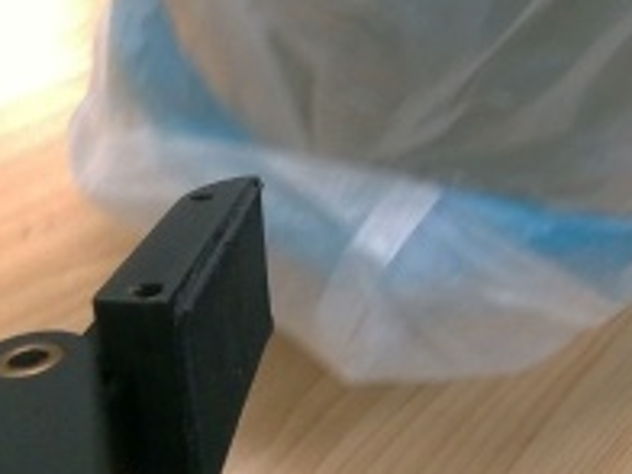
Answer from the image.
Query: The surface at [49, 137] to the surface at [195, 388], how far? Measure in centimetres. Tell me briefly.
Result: The 3D distance between the surface at [49, 137] and the surface at [195, 388] comes to 29.2 centimetres.
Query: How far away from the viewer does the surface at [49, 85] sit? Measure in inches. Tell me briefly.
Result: The surface at [49, 85] is at a depth of 14.4 inches.
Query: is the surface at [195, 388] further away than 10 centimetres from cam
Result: No.
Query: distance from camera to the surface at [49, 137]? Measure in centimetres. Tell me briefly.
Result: The distance between the lens and the surface at [49, 137] is 34.5 centimetres.
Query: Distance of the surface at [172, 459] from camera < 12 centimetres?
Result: Yes.
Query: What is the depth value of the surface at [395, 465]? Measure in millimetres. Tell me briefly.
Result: The surface at [395, 465] lies at roughly 252 millimetres from the camera.
